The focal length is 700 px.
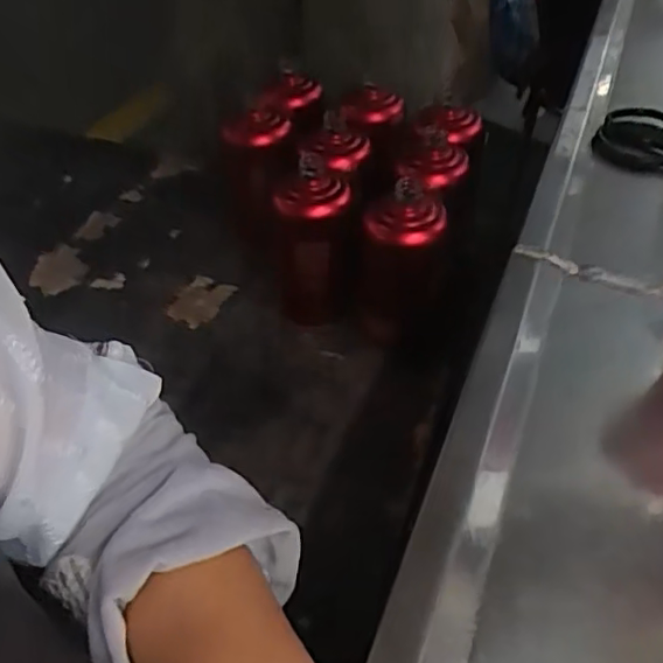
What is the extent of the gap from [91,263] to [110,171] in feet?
0.754

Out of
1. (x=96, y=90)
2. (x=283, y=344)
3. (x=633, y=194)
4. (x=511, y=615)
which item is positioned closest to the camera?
(x=511, y=615)

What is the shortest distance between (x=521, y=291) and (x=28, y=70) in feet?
3.956

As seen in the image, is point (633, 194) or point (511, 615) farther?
point (633, 194)

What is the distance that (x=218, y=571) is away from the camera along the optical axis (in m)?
0.312

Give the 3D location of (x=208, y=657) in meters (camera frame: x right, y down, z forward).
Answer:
(-0.048, 0.128, 0.276)

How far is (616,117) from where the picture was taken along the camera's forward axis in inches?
30.27

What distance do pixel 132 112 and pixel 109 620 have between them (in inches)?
43.47

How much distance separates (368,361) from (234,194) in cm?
28.1

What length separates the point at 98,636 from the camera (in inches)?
11.63

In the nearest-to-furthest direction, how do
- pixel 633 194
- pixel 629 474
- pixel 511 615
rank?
pixel 511 615
pixel 629 474
pixel 633 194

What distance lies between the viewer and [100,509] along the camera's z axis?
12.66 inches

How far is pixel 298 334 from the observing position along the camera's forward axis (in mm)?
754

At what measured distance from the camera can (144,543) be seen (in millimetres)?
302

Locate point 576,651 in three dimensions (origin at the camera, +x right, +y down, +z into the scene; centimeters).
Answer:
(12.2, 16.0, 35.0)

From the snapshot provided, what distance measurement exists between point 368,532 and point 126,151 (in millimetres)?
735

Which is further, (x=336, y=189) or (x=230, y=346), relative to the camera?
(x=230, y=346)

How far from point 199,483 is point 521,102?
4.246 feet

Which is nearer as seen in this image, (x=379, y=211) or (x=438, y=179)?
(x=379, y=211)

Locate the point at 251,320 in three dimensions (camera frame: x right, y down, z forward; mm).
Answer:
(-88, -12, 774)

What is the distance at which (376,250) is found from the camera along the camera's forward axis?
66.2cm

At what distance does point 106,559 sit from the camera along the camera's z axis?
0.299m

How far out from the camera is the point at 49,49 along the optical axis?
131.0 centimetres
